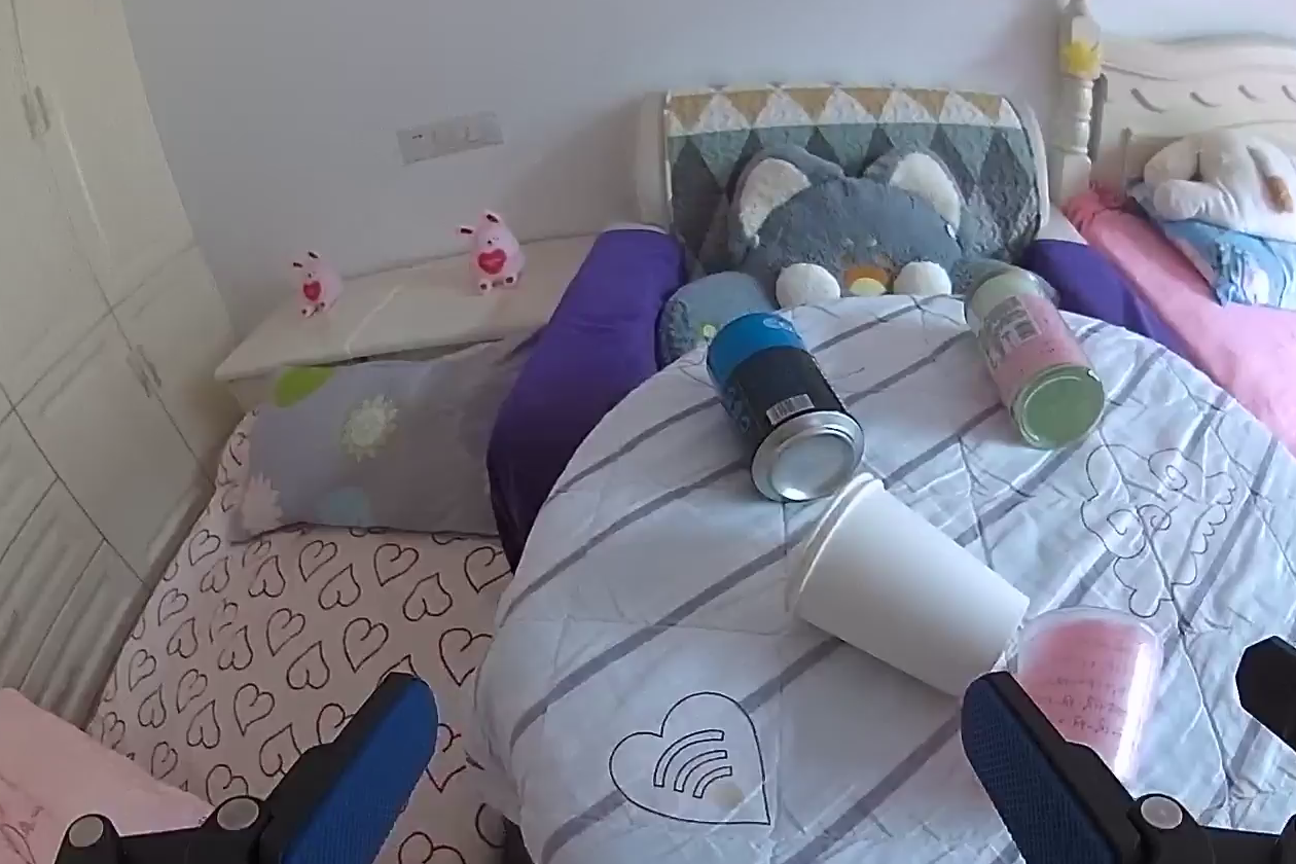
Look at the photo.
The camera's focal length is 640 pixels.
If the camera rolled a full turn around its lens axis, which side of the image would the white paper cup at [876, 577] be on, right or left? right
Does a rightward nudge carry the white paper cup toward the centre or away from the centre of the image? away from the centre
